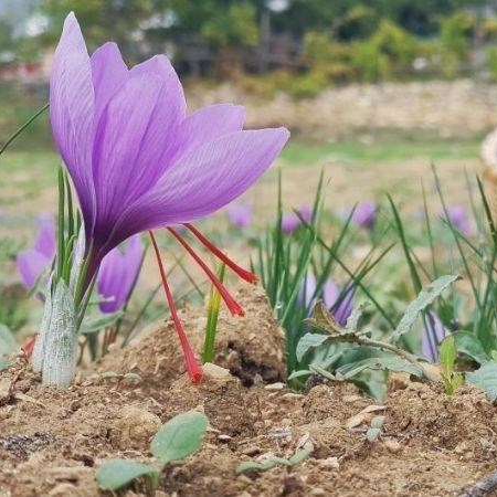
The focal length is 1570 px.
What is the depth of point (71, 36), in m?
0.376
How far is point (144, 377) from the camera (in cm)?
42.3
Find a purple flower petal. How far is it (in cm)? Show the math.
Location: (74, 112)
Endpoints: (67, 17), (85, 218)
Span in pixels = √((85 - 67)² + (218 - 17)²) = 202 px
Physical span ≈ 4.8 cm
Distance from the camera = focal length × physical span / span in pixels = 1570 × 4.8 / 202 = 37.3 cm
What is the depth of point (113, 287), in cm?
50.9
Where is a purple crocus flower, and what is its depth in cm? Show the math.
Location: (147, 155)
Endpoints: (64, 25), (240, 314)
Span in pixels = √((240 - 64)² + (314 - 25)²) = 338 px
Physical span ≈ 8.1 cm
Distance from the camera = focal length × physical span / span in pixels = 1570 × 8.1 / 338 = 37.6 cm
